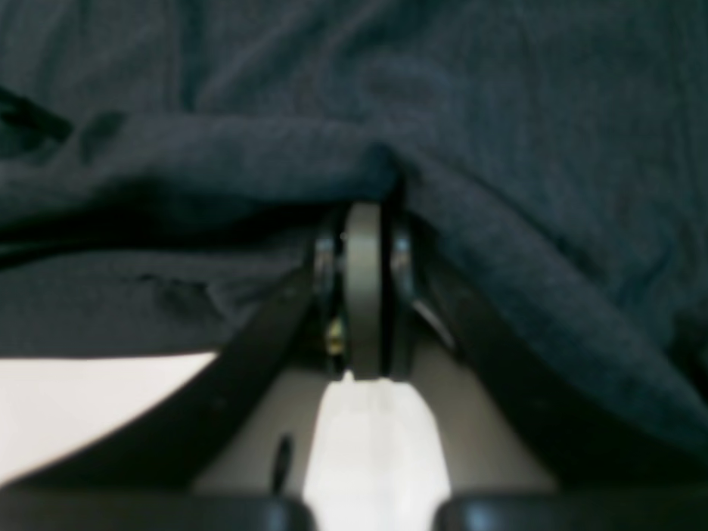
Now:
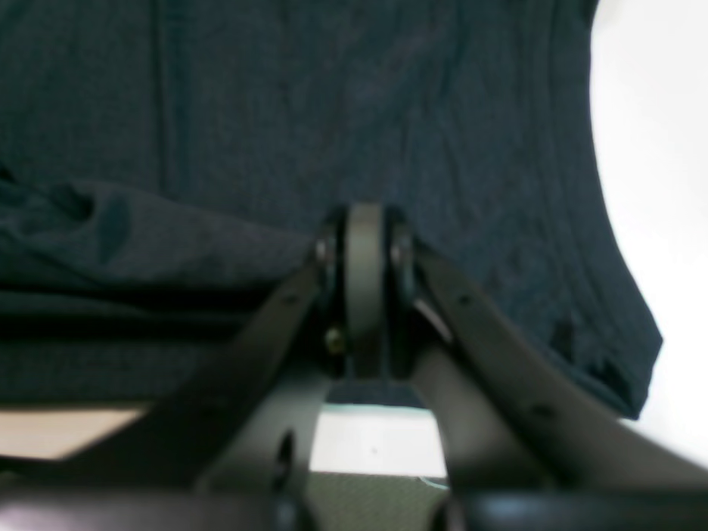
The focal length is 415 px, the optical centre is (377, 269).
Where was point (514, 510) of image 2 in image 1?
on the gripper
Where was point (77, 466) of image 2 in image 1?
on the gripper
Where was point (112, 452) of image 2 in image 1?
on the gripper
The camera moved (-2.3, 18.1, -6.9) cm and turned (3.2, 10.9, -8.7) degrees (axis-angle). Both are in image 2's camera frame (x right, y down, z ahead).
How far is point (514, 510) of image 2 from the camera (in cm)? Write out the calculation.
Match in image 1: it moves with the camera, so can't triangulate
Depth by eye ≈ 3.9 cm
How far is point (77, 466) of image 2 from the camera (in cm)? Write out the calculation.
Match in image 1: it moves with the camera, so can't triangulate
Depth by eye ≈ 4.8 cm
